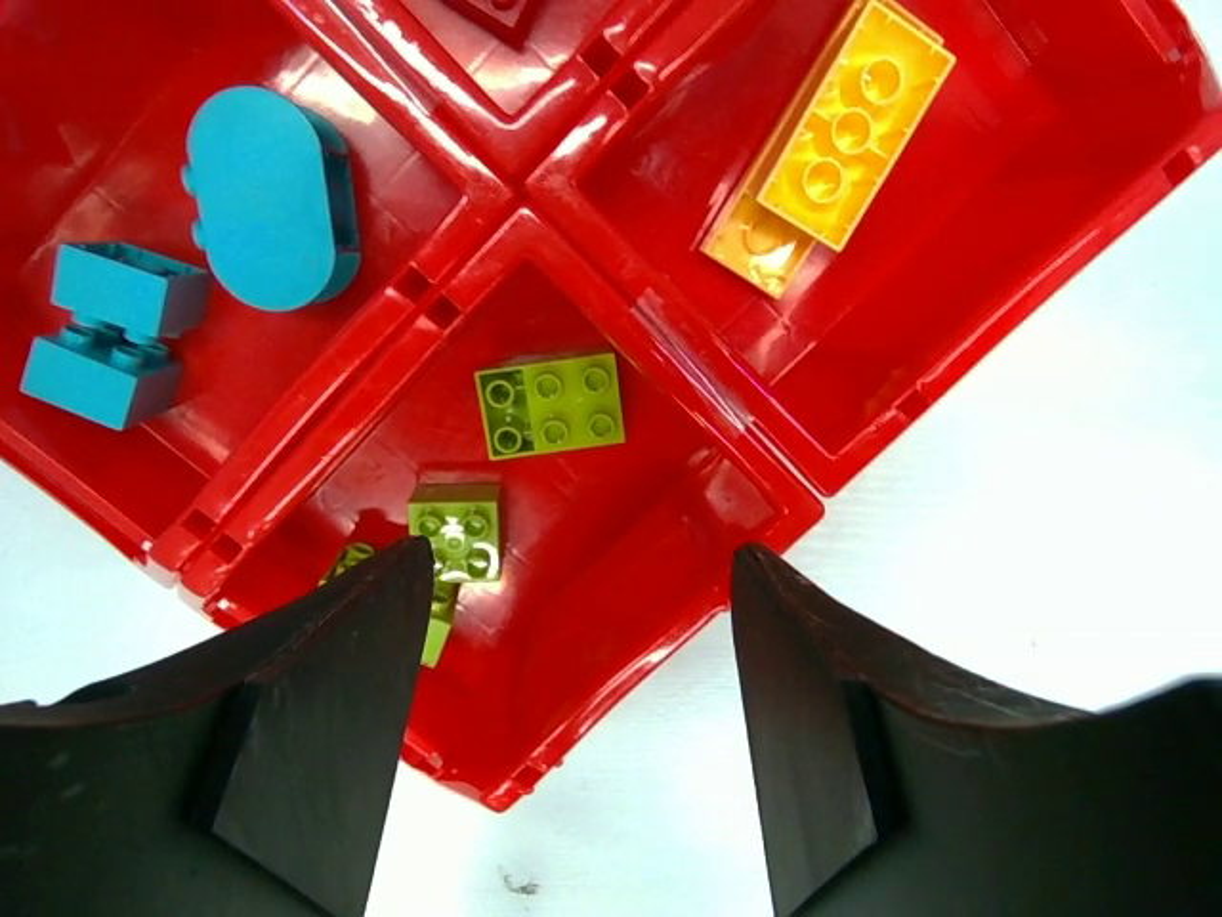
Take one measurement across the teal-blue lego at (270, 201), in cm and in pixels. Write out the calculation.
Actual size ≈ 6.1 cm
Endpoints: (256, 88), (284, 310)
Size in pixels = √((284 − 256)² + (310 − 88)²) = 224 px
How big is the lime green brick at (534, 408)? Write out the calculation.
Actual size ≈ 4.7 cm
Endpoints: (482, 416), (618, 397)
Size in pixels = √((618 − 482)² + (416 − 397)²) = 137 px
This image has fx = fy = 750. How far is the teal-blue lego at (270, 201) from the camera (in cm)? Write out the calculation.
Distance = focal length × actual size ÷ size in pixels = 750 × 6.1 ÷ 224 = 20.4 cm
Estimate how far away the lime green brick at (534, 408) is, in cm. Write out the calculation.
Distance = focal length × actual size ÷ size in pixels = 750 × 4.7 ÷ 137 = 25.7 cm
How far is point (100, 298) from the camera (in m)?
0.223
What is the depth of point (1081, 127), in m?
0.232
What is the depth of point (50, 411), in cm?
23.8
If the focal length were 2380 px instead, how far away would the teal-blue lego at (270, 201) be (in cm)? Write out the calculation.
Distance = focal length × actual size ÷ size in pixels = 2380 × 6.1 ÷ 224 = 64.8 cm
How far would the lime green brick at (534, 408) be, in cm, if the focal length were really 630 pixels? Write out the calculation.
Distance = focal length × actual size ÷ size in pixels = 630 × 4.7 ÷ 137 = 21.6 cm
